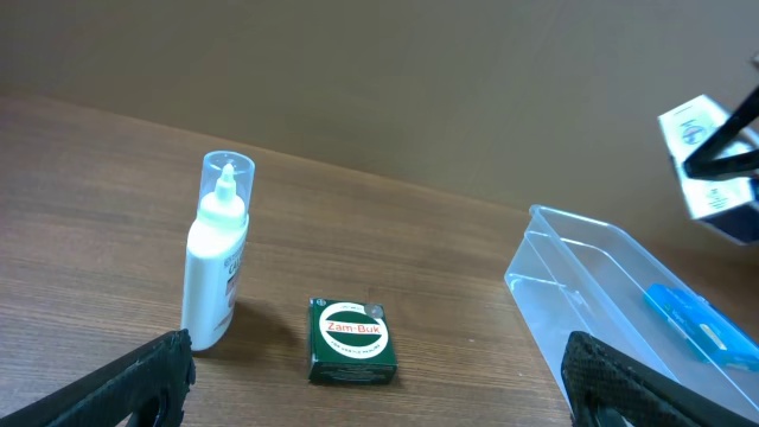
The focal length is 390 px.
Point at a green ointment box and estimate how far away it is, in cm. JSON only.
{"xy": [349, 332], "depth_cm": 29.4}
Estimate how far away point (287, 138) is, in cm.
59.9
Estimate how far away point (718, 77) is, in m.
0.589
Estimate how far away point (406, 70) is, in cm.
55.7
